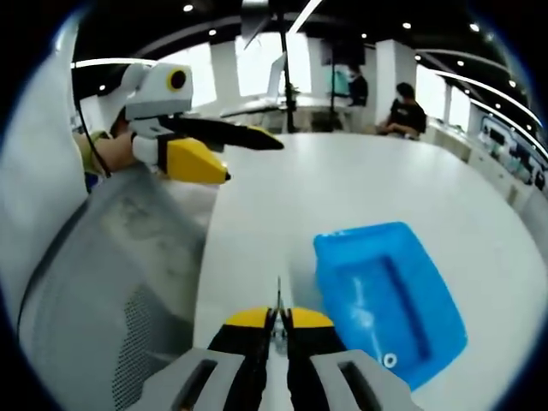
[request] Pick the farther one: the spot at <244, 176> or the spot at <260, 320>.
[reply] spot at <244, 176>
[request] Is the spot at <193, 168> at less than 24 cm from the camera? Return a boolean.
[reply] True
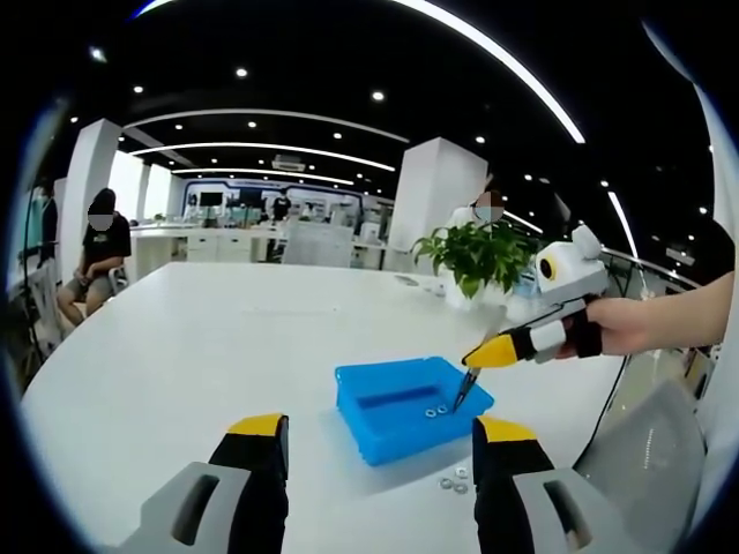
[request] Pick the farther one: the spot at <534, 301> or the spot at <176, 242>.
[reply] spot at <176, 242>
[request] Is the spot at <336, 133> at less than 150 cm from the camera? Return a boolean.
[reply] False
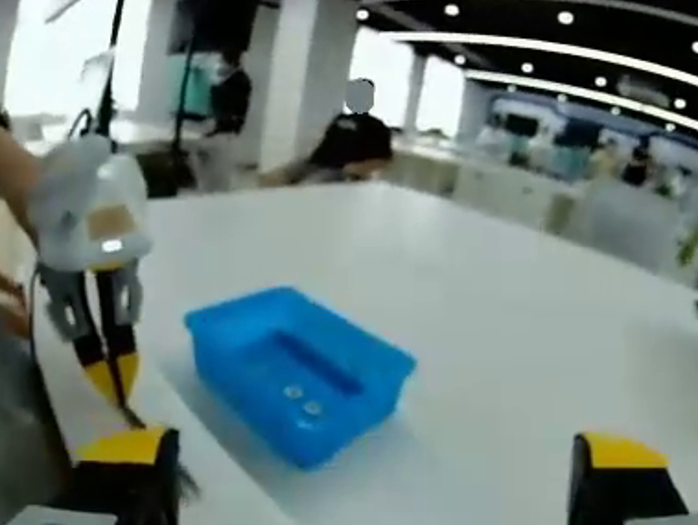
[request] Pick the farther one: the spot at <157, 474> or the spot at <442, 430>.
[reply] spot at <442, 430>
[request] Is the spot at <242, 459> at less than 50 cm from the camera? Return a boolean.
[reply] True
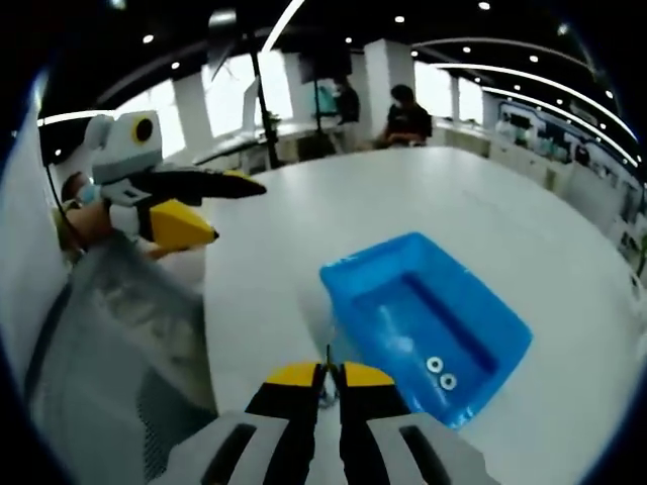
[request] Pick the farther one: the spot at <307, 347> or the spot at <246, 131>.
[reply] spot at <246, 131>
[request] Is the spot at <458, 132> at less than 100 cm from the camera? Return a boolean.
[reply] False
